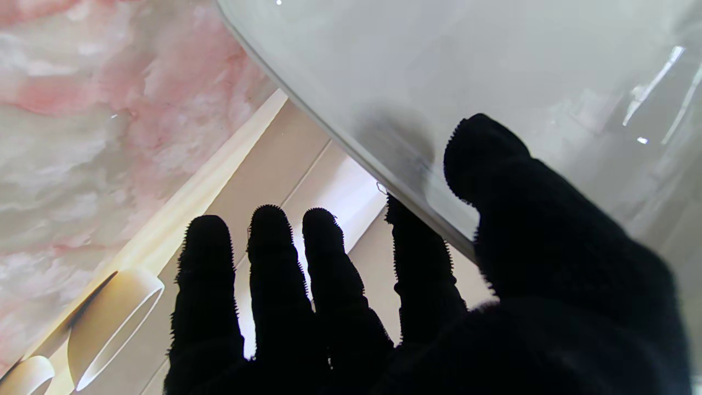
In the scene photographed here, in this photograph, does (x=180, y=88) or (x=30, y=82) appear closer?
(x=30, y=82)

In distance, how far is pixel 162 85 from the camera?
20.9 cm

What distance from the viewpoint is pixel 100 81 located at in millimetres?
175

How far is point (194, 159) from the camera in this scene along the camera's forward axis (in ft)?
0.961

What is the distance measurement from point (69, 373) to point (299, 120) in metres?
0.346

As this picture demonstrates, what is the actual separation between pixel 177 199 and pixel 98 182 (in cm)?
8.4

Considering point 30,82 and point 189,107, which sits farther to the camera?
point 189,107

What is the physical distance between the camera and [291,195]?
0.941 ft

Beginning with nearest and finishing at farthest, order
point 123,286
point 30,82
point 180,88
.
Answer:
1. point 30,82
2. point 180,88
3. point 123,286

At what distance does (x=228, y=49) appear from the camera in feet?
0.754

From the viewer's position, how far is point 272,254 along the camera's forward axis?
0.111m

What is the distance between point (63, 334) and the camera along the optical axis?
31.2 cm

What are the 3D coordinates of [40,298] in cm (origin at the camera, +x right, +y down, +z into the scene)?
(-28.8, 9.3, 27.1)

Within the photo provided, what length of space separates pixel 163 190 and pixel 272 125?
12.4 cm

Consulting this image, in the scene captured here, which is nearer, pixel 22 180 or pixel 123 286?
pixel 22 180

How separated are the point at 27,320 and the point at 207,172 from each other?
0.214m

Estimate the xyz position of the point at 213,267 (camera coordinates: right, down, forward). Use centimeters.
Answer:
(-4.8, 2.4, 10.2)

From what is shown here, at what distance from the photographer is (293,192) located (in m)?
0.287

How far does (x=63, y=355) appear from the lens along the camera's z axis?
0.997 ft

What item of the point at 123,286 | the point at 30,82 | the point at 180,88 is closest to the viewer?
the point at 30,82

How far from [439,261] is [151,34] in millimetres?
207

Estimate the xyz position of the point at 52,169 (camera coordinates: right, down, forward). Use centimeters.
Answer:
(-19.6, -1.8, 19.1)

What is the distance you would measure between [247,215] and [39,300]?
0.669 ft
